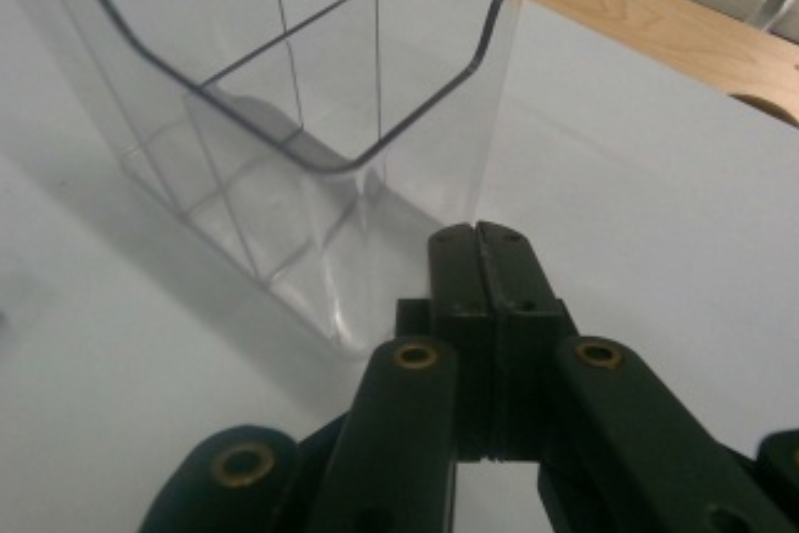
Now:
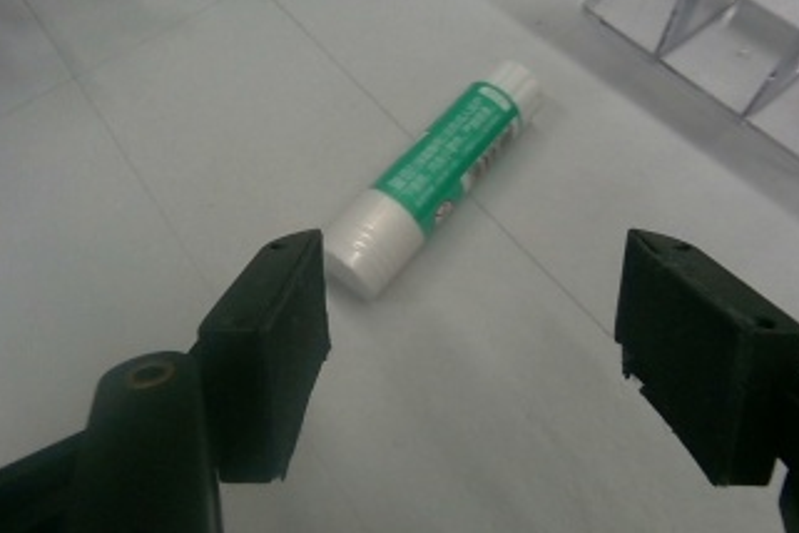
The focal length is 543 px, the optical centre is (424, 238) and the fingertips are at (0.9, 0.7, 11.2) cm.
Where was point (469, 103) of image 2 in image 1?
out of view
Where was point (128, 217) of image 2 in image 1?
out of view
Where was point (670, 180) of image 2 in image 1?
[162, 376]
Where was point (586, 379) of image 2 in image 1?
out of view
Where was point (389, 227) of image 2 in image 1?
out of view
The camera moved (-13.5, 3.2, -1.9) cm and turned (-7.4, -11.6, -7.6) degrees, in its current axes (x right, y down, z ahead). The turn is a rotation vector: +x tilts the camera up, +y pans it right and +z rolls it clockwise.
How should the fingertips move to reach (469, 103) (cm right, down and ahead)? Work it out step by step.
Match in image 1: out of view, so can't triangulate
Estimated depth ≈ 18.2 cm
Right of the camera = (x − centre x) × depth / focal length = (469 − 424) × 18.2 / 543 = 1.5 cm
Down from the camera = (y − centre y) × depth / focal length = (103 − 238) × 18.2 / 543 = -4.5 cm
From the fingertips = (right, down, depth) − fingertips = (1.5, -4.5, 18.2) − (0.9, 0.7, 11.2) = (0.6, -5.2, 7.0) cm
Between the fingers? no
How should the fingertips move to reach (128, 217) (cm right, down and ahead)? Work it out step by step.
Match in image 1: out of view, so can't triangulate
Estimated depth ≈ 20.0 cm
Right of the camera = (x − centre x) × depth / focal length = (128 − 424) × 20.0 / 543 = -10.9 cm
Down from the camera = (y − centre y) × depth / focal length = (217 − 238) × 20.0 / 543 = -0.8 cm
From the fingertips = (right, down, depth) − fingertips = (-10.9, -0.8, 20.0) − (0.9, 0.7, 11.2) = (-11.8, -1.5, 8.8) cm
Between the fingers? no
